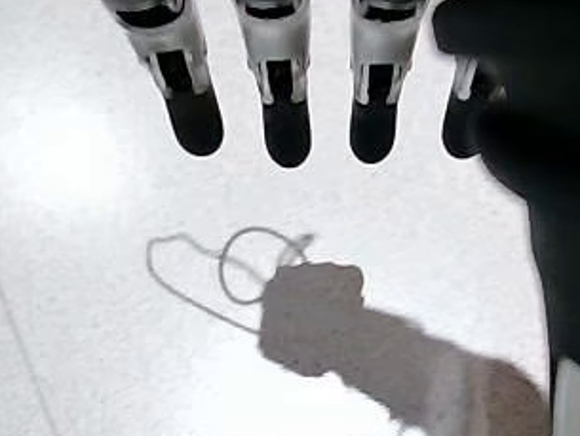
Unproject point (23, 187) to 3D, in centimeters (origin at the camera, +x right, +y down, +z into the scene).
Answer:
(-25.4, -2.7, 58.5)

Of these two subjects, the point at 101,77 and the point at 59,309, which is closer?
the point at 59,309

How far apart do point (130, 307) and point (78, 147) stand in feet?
0.545

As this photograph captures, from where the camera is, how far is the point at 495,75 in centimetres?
7.6

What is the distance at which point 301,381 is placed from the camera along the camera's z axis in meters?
0.535

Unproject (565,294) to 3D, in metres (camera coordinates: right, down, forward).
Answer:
(0.039, 0.011, 0.084)

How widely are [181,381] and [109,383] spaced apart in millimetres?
65

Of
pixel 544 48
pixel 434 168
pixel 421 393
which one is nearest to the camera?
pixel 544 48

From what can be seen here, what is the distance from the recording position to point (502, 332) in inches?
21.55

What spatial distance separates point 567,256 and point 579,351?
0.019 m

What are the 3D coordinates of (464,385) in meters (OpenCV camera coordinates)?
(0.163, 0.155, 0.534)

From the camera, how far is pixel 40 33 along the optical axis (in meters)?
0.635

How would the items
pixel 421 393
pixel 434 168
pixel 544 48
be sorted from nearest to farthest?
pixel 544 48
pixel 421 393
pixel 434 168

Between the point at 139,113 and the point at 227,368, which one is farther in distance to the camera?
the point at 139,113

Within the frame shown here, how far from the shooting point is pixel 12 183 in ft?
1.922

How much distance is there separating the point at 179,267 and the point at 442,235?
9.96 inches

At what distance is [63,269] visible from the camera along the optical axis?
0.560 metres

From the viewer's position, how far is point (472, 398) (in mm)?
531

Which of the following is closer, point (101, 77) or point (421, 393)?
point (421, 393)

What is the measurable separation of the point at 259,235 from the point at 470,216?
204mm

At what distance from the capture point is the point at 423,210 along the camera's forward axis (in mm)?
582

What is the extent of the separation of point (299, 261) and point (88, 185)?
0.707 feet

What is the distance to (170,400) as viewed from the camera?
52.7 centimetres
